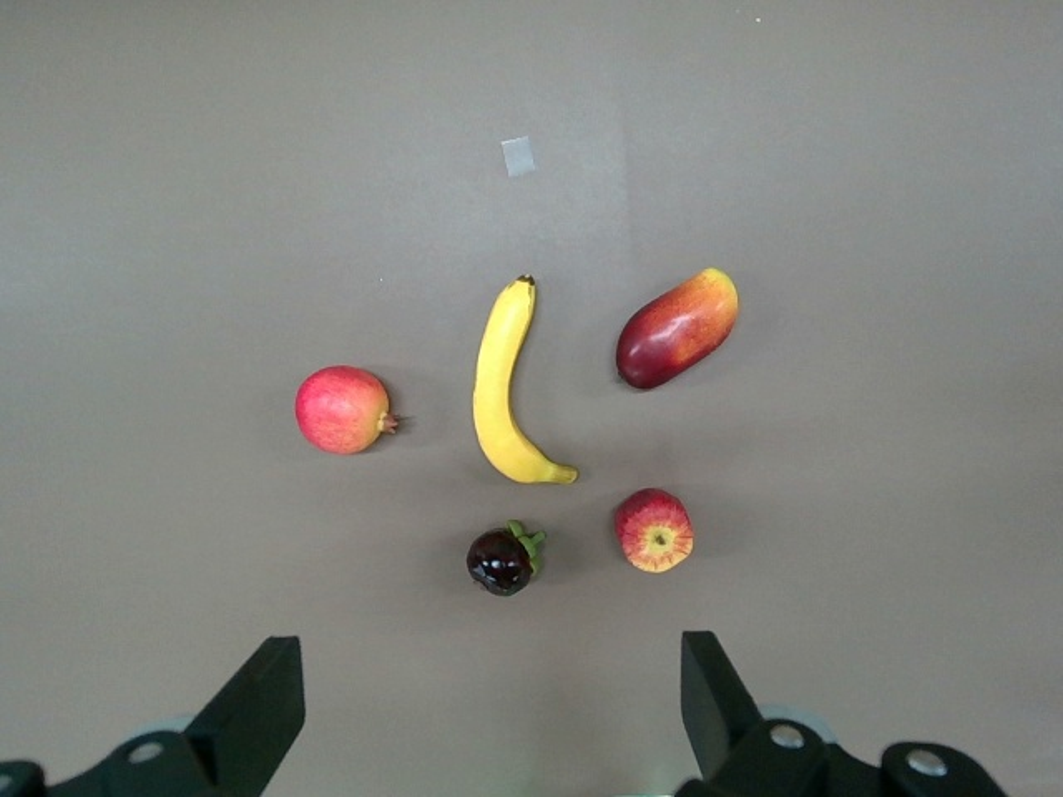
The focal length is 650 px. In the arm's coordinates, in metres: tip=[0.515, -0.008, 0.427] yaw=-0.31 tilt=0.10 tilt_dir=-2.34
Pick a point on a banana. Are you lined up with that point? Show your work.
Banana: pixel (510, 452)
Going straight down, the gripper lands at: (546, 390)
Error right in the image ≈ -0.032 m
Error up in the image ≈ -0.050 m
Image right, in the arm's axes = (cos(yaw), sin(yaw)) = (cos(-0.31), sin(-0.31)) = (0.952, -0.305)
Image up, in the arm's axes = (-sin(yaw), cos(yaw)) = (0.305, 0.952)
Move = error right * image right + error up * image up = -0.032 * (0.952, -0.305) + (-0.050) * (0.305, 0.952) = (-0.046, -0.038) m
Goal = tip + move = (0.515, -0.008) + (-0.046, -0.038) = (0.469, -0.046) m
Distance to move = sqrt((-0.046)^2 + (-0.038)^2) = 0.060 m
Lined up (within 0.02 m)? 0.060 >= 0.02, so no
